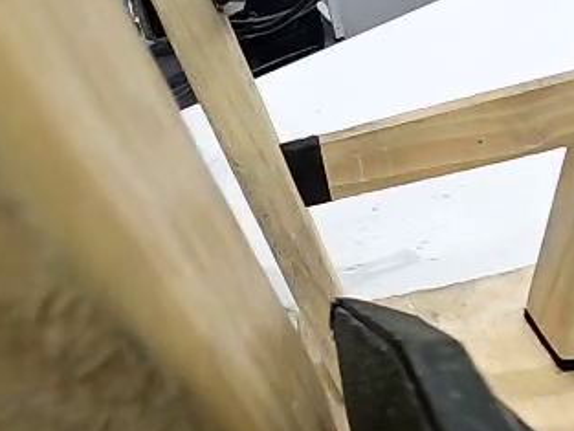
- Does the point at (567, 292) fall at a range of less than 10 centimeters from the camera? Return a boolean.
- False
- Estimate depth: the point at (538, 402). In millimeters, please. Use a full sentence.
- The depth of the point at (538, 402) is 263 millimeters.
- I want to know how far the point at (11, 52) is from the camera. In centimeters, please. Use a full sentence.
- In camera coordinates, the point at (11, 52) has a depth of 4.6 centimeters.
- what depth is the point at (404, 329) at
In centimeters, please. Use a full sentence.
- The point at (404, 329) is at a depth of 7.4 centimeters.
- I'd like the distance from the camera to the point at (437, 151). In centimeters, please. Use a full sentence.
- From the viewpoint of this photo, the point at (437, 151) is 22.4 centimeters away.
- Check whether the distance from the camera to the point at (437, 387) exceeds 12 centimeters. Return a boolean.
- False
